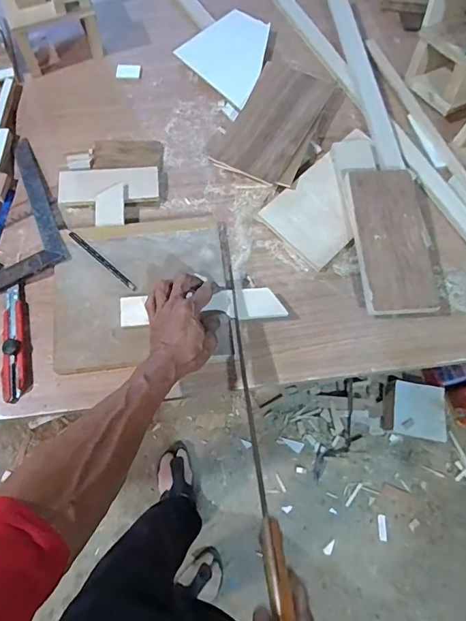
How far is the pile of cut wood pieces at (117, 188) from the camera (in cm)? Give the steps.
Edges: (57, 185), (165, 186)
True span ≈ 16.4 cm
Apparent span = √((165 − 57)² + (186 − 185)²) = 108 px
Focal length ≈ 430 px
Depth = focal length × true span / apparent span = 430 × 16.4 / 108 = 65.3 cm
